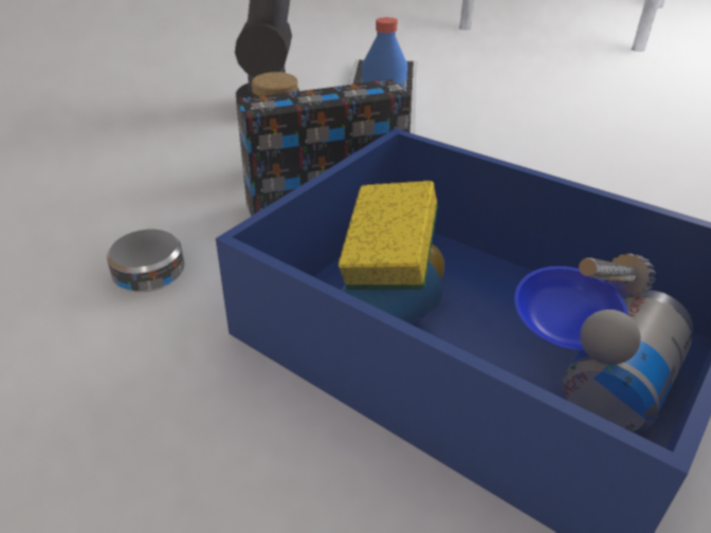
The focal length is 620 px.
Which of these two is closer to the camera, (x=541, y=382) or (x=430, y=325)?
(x=541, y=382)

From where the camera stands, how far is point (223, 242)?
55.6 cm

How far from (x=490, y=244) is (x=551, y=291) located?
0.175 metres

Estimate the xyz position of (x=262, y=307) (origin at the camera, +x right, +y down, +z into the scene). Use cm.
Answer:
(-8.6, 3.8, 56.8)

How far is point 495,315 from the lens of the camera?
2.171 ft

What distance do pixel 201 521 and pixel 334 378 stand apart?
163 mm

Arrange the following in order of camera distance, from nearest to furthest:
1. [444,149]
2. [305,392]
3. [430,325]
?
[305,392], [430,325], [444,149]

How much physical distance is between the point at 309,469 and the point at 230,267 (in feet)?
0.638

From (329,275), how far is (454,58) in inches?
31.38

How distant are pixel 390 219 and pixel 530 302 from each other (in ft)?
0.478

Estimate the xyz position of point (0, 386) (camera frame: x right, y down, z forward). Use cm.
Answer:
(-33.9, 11.5, 56.6)

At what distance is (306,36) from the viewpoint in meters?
1.452

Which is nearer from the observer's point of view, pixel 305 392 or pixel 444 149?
pixel 305 392

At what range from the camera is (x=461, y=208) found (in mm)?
743

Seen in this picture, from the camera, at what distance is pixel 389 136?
0.737 m

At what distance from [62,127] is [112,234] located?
382 mm

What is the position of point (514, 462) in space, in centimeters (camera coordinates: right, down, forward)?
(11.6, 14.4, 46.2)

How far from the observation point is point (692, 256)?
0.611m

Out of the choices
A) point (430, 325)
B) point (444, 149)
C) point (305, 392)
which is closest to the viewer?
point (305, 392)

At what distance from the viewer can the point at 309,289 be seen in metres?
0.511

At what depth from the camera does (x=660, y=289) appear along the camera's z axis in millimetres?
645

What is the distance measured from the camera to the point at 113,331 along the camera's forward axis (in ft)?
2.070
